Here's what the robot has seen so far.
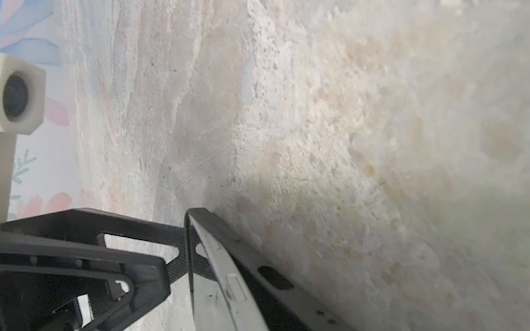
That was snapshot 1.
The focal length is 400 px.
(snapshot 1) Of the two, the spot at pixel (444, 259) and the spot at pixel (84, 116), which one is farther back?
The spot at pixel (84, 116).
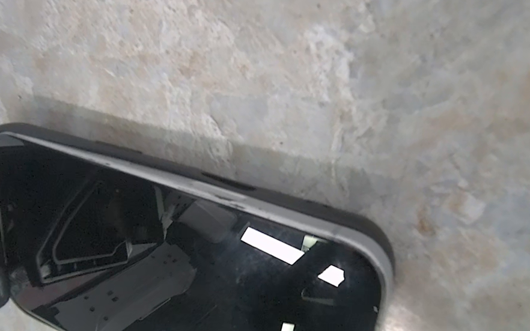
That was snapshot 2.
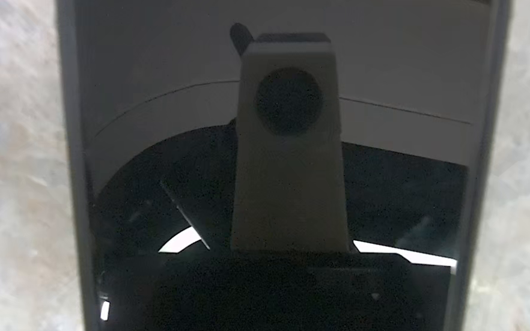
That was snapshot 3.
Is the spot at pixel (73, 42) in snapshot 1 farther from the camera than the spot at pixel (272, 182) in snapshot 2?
Yes.
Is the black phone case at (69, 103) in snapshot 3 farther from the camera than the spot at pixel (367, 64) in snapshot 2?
No.
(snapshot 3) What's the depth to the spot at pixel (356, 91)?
~7.7 cm.
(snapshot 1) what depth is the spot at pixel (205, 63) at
~19.2 cm.
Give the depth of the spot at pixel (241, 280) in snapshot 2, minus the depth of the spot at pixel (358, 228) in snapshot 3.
3.9 cm.
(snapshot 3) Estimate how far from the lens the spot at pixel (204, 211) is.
~8.1 cm.
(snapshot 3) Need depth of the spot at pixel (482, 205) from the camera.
~8.2 cm.
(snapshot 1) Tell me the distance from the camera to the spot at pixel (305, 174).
~14.0 cm.
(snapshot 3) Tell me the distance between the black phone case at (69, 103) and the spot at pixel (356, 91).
~5.6 cm.
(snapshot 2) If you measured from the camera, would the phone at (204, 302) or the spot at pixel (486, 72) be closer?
The spot at pixel (486, 72).
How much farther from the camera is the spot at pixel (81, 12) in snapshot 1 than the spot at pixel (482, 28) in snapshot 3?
30.6 cm.
